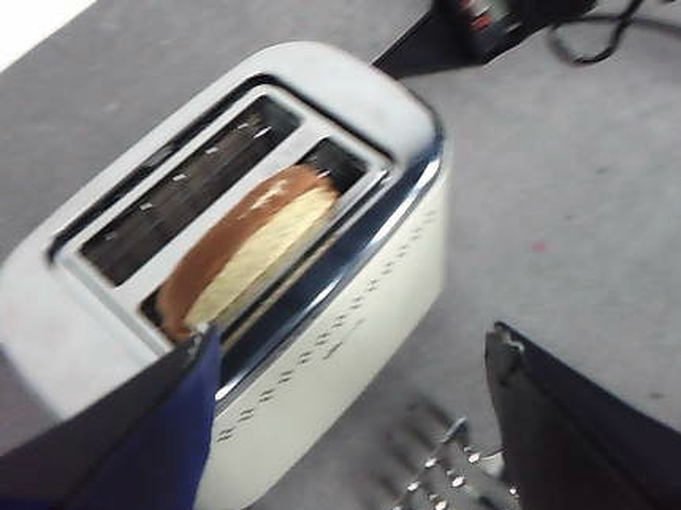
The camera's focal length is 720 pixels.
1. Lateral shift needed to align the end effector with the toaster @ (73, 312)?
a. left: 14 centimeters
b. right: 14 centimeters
a.
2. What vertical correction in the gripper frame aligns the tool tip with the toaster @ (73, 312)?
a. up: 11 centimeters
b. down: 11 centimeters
b.
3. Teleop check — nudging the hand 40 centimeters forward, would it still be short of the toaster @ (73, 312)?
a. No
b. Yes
a.
